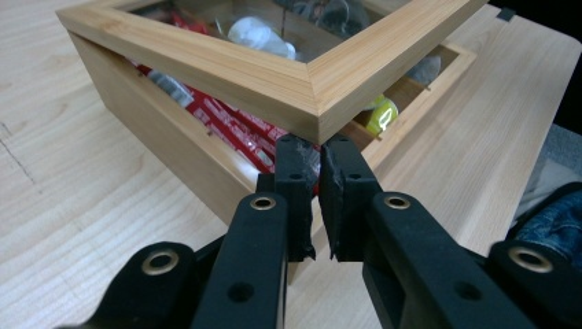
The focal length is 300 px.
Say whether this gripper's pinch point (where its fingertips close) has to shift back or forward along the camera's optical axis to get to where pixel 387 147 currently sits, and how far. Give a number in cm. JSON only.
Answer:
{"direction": "forward", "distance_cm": 6.8}

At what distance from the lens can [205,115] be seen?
18.8cm

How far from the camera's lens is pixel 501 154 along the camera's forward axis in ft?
0.950

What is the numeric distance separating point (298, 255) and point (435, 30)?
0.477ft

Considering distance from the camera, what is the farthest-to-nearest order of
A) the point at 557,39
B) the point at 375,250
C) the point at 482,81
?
1. the point at 557,39
2. the point at 482,81
3. the point at 375,250

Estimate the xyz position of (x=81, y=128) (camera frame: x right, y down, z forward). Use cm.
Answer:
(-17.9, -3.1, 25.2)

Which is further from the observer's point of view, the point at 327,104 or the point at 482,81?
the point at 482,81

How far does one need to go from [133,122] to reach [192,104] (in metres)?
0.074

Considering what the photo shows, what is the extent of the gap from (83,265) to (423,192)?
25.5 centimetres

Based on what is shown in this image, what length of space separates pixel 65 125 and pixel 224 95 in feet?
0.694

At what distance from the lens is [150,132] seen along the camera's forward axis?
0.214 metres

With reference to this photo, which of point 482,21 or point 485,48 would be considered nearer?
point 485,48

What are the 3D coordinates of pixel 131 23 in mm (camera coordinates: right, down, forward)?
(-95, -84, 175)

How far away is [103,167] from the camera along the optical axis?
23.1cm

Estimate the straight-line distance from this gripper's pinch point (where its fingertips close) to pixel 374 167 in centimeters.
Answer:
7.2

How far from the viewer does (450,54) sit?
0.251 m

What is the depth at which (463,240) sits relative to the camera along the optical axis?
0.747ft

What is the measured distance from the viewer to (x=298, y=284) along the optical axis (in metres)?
0.195

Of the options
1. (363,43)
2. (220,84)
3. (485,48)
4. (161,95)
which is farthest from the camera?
(485,48)

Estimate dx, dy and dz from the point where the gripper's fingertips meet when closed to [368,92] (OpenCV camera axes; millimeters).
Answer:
(26, -24, 9)

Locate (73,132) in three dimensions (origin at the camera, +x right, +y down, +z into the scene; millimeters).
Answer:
(-183, -27, 249)

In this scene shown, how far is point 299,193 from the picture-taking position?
82 millimetres

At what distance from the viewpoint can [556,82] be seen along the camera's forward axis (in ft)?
1.246

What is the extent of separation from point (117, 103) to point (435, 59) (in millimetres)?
263

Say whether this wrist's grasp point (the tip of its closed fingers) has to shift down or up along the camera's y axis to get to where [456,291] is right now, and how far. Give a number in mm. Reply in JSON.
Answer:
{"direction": "down", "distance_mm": 27}

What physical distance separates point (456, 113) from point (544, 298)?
311 mm

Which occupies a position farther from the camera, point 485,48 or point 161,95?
point 485,48
